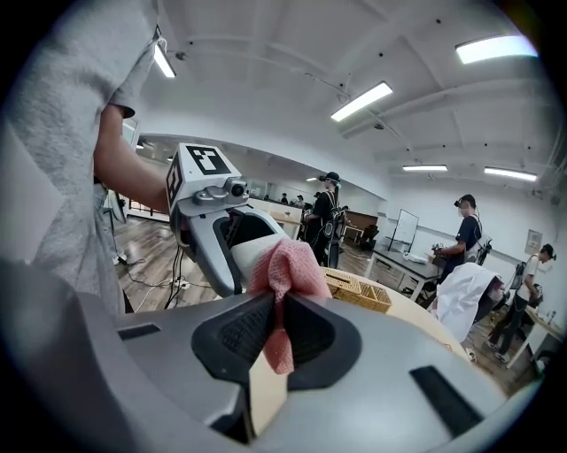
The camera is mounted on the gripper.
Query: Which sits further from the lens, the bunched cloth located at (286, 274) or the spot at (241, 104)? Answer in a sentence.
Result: The spot at (241, 104) is further.
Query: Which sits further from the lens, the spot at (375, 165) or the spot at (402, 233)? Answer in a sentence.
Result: The spot at (375, 165) is further.
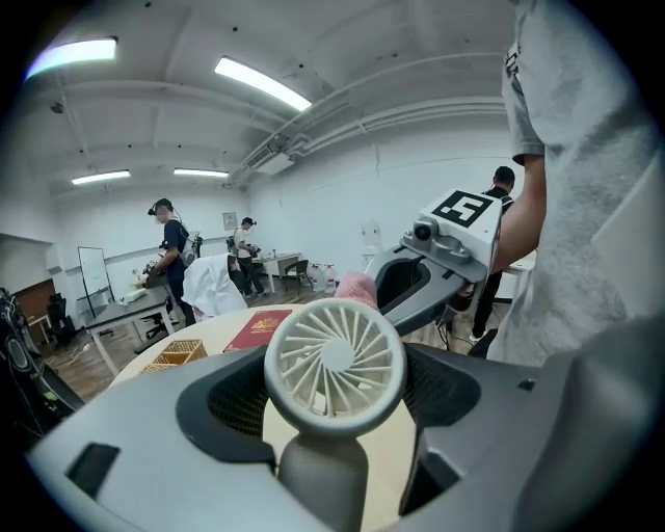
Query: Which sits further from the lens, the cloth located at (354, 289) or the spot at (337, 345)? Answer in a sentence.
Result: The cloth located at (354, 289) is further.
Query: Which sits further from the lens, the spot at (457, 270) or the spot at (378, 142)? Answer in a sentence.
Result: The spot at (378, 142) is further.
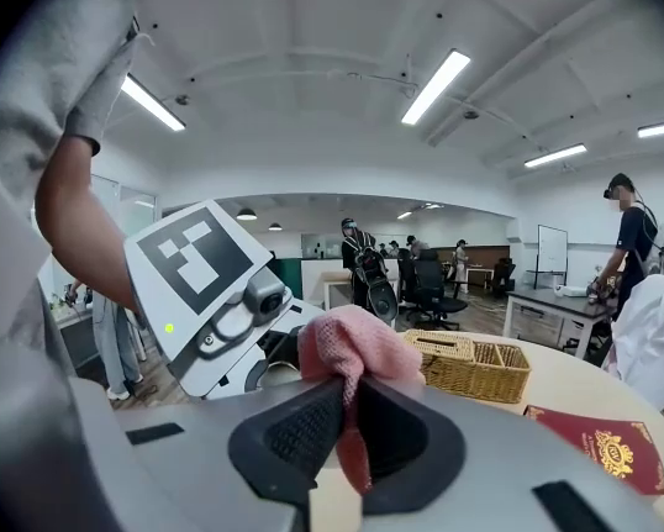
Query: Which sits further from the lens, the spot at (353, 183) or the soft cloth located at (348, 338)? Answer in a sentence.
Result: The spot at (353, 183) is further.
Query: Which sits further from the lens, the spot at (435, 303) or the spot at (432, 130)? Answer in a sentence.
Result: The spot at (432, 130) is further.
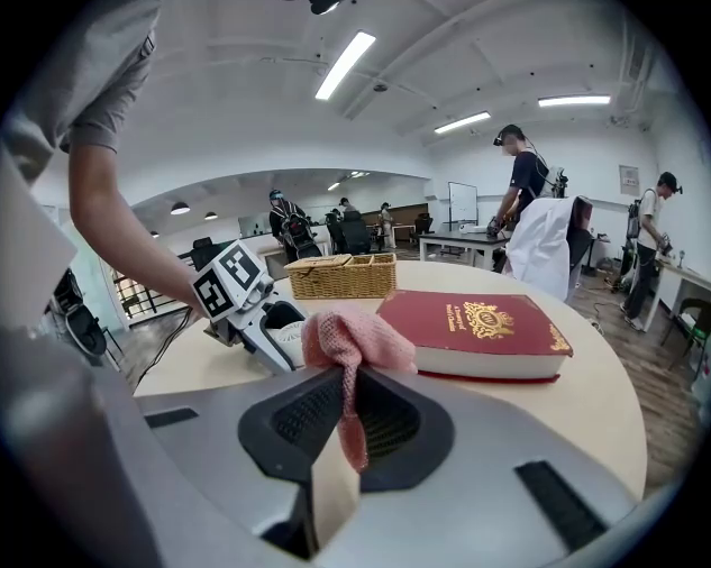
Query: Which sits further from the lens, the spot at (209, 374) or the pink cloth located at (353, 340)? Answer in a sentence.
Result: The spot at (209, 374) is further.
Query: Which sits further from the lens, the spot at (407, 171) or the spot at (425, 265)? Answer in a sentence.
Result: The spot at (407, 171) is further.
